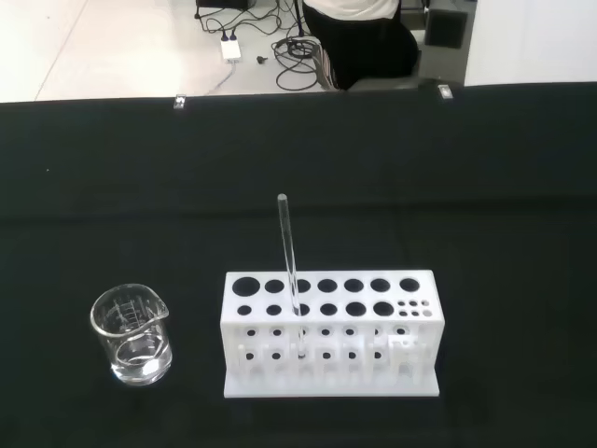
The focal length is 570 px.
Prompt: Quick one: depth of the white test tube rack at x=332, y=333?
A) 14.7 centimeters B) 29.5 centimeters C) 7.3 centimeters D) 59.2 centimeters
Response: D

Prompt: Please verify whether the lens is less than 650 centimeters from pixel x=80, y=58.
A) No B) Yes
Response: B

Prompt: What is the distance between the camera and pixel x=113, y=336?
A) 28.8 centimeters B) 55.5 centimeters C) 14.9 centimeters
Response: B

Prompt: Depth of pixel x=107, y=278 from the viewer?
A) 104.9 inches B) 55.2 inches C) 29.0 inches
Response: C

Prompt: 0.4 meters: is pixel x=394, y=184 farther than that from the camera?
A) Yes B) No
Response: A

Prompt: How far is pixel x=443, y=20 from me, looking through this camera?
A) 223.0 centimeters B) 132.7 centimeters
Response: A

